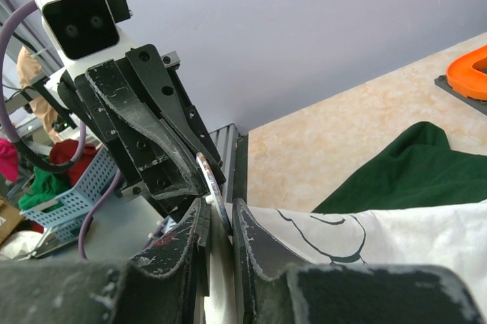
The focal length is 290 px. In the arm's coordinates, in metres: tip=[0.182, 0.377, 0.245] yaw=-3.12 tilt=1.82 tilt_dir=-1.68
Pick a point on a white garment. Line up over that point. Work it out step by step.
White garment: at (459, 237)
Spot straight below the gripper: (221, 204)
Error right in the image: about 0.149 m
Error up in the image: about 0.071 m (measured parallel to the ground, though from here the point appears below the landing spot)
Image right, in the arm's axes = (cos(yaw), sin(yaw)) = (cos(-3.12), sin(-3.12)) = (-1.000, -0.022)
Image up, in the arm's axes = (-sin(yaw), cos(yaw)) = (0.022, -1.000)
Move = error right * image right + error up * image up = 0.149 * (-1.000, -0.022) + 0.071 * (0.022, -1.000) = (-0.147, -0.074) m
Goal = tip + move = (0.182, 0.377) + (-0.147, -0.074) = (0.035, 0.303) m
Length of the move = sqrt((-0.147)^2 + (-0.074)^2) = 0.165 m
Lined up to begin with (within 0.02 m)? 0.165 >= 0.02, so no
